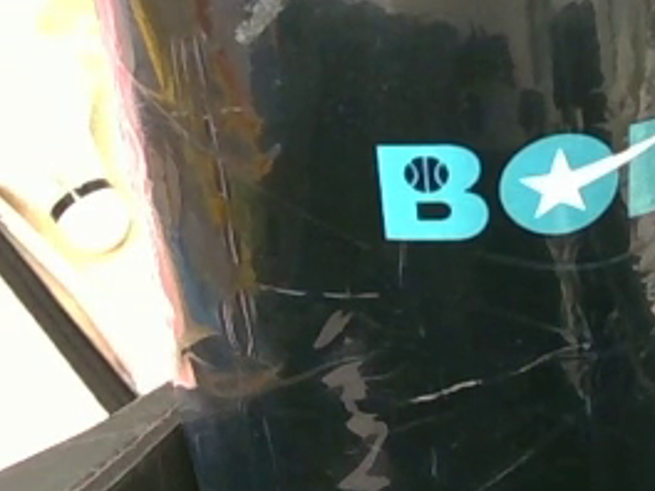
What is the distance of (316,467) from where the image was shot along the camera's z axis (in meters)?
0.091

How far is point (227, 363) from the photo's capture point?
0.303ft

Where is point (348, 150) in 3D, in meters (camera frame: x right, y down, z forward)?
(0.002, -0.007, 0.075)

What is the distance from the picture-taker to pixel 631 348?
8.2cm

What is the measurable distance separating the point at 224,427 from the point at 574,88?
4.9 centimetres

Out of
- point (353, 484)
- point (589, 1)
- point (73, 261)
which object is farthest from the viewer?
point (73, 261)

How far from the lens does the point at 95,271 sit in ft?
1.394

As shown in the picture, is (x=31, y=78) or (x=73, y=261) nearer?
(x=73, y=261)

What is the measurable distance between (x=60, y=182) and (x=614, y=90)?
36.8 cm

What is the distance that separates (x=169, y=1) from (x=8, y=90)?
419 millimetres

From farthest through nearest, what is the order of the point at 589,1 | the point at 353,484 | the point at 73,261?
1. the point at 73,261
2. the point at 353,484
3. the point at 589,1

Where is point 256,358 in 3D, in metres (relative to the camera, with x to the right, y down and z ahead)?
(-0.006, 0.010, 0.089)

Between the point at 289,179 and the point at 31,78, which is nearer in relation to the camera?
the point at 289,179

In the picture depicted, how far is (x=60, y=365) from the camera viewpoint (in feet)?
1.289

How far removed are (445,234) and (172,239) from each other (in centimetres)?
2.8

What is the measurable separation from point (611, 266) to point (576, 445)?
1.7 cm

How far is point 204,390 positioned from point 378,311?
0.084ft

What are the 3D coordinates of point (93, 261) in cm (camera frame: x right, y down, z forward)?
(-9.4, 0.6, 42.7)

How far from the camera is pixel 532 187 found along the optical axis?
0.074m

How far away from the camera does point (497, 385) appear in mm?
81

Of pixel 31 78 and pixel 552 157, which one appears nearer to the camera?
pixel 552 157

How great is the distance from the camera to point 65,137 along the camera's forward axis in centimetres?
43.7

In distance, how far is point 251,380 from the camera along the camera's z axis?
9.1cm
